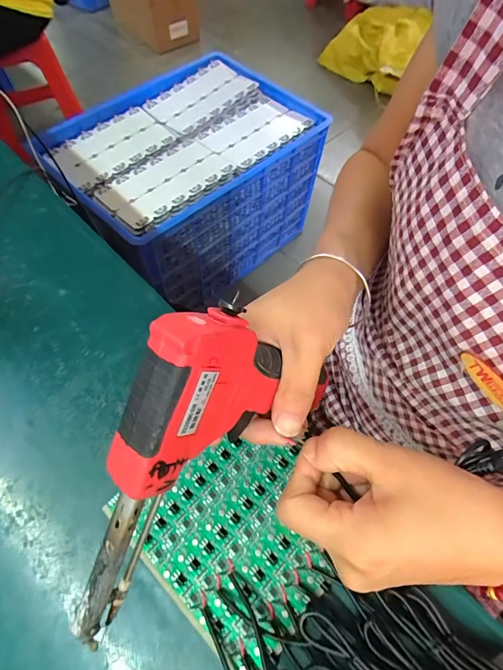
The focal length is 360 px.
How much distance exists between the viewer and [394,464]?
182 mm

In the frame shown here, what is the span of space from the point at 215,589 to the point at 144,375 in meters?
0.186

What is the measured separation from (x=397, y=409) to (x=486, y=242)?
0.583ft

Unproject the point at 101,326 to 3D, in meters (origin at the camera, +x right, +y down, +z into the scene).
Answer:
(-0.141, -0.008, 0.341)

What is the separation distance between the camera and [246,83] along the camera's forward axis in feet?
3.495

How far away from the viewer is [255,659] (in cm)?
23.5

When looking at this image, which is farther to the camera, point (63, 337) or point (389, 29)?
point (389, 29)

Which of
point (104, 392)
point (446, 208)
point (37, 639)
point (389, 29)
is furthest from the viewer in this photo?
point (389, 29)

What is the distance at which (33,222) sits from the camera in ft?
1.303

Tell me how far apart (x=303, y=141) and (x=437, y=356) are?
89.6cm

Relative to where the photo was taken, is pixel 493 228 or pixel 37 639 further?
pixel 37 639

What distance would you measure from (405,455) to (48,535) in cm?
25.7

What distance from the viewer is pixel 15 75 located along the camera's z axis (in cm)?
128.3

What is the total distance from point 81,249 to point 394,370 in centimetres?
33.3

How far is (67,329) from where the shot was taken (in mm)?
341

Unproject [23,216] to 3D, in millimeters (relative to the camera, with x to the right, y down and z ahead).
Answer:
(-250, -130, 398)

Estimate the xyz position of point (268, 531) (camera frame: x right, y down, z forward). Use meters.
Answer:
(0.013, 0.145, 0.268)

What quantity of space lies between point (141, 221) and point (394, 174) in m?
0.625

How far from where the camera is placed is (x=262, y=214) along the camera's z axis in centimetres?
105.7

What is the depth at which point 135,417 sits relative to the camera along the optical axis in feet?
0.522

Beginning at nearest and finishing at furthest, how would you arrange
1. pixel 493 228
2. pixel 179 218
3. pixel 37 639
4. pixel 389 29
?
pixel 493 228, pixel 37 639, pixel 179 218, pixel 389 29

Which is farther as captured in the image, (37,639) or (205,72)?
(205,72)

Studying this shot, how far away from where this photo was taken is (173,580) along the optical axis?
0.255 meters
